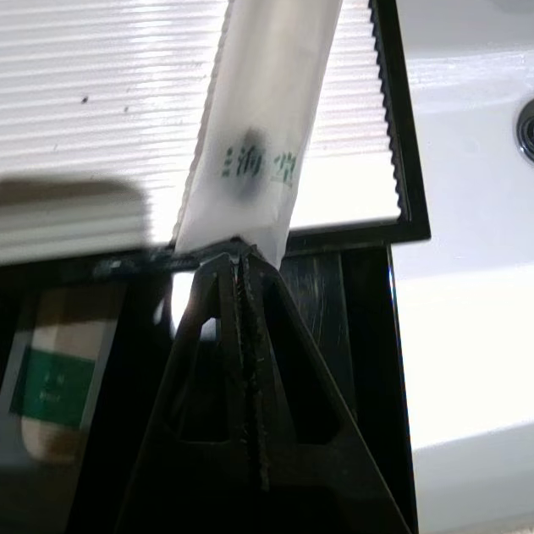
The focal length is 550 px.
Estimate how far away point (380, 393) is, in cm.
22.7
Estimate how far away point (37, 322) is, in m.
0.227
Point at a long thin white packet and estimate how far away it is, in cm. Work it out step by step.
Location: (281, 28)
Edges: (211, 109), (310, 132)
Apparent size = √((310 - 211)² + (132 - 109)²) = 102 px
True size ≈ 3.2 cm
Depth = focal length · true size / apparent size = 550 · 3.2 / 102 = 17.3 cm
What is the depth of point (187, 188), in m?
0.183
